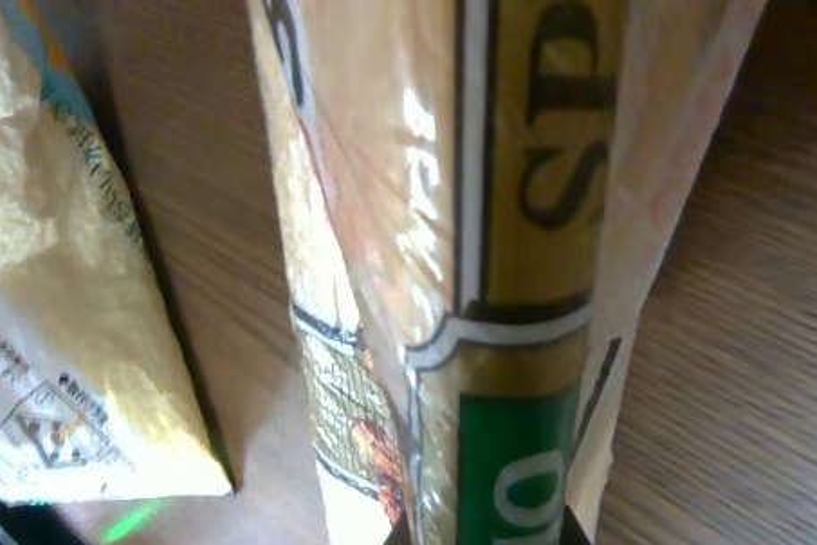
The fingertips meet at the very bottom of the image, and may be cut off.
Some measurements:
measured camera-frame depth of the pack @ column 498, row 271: 4.4 centimeters.
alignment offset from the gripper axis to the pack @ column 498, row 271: 0.2 centimeters right, 5.6 centimeters up.
